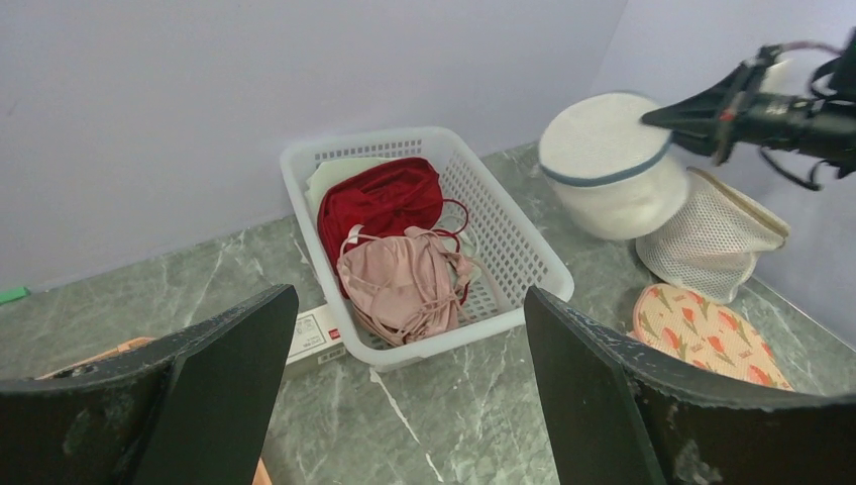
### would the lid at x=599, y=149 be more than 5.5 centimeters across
Yes

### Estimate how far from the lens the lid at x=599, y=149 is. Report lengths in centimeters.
Close to 53.5 centimeters.

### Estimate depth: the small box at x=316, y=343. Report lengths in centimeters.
Depth: 46.9 centimeters.

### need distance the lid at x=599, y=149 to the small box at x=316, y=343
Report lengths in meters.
About 0.405 meters apart.

